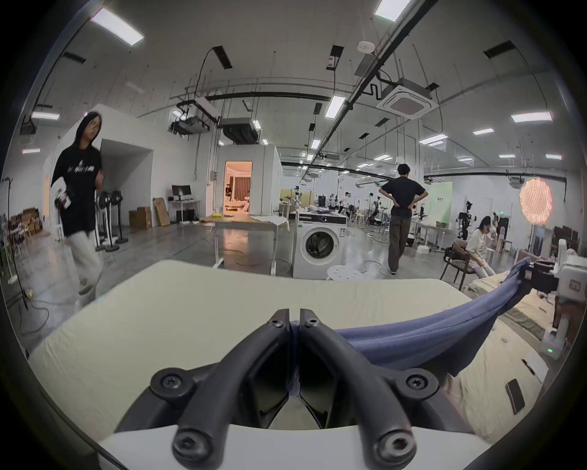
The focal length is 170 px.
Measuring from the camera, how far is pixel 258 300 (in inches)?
27.61

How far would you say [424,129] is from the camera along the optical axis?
18.217 ft

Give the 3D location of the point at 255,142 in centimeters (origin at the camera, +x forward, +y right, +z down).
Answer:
(610.4, -151.6, -368.4)

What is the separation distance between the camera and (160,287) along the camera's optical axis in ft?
2.12

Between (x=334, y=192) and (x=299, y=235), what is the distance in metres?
6.48

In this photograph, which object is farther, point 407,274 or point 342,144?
point 342,144

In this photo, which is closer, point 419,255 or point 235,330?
point 235,330

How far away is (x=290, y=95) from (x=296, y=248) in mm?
3956

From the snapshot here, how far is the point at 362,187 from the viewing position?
7736 millimetres

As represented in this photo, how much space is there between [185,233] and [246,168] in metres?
4.20

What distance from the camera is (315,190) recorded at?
7.78 meters

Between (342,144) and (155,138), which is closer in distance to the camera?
(155,138)

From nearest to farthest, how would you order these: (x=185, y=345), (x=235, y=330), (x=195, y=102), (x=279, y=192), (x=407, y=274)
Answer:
(x=185, y=345) → (x=235, y=330) → (x=407, y=274) → (x=195, y=102) → (x=279, y=192)

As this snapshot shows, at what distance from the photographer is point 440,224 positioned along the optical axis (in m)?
3.81

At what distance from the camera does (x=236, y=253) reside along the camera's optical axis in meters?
2.93

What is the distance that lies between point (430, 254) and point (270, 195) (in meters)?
5.86

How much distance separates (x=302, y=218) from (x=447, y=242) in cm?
500.1

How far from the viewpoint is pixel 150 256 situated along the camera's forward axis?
2198 mm

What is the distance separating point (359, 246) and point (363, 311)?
3639 millimetres

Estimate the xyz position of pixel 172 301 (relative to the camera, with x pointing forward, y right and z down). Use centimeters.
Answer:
(57.6, -50.5, 27.6)

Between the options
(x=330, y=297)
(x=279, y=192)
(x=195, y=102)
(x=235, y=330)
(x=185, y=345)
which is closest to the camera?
(x=185, y=345)

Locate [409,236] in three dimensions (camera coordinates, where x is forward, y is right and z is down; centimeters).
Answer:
(425.9, 330.8, 3.2)

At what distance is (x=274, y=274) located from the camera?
2.09m
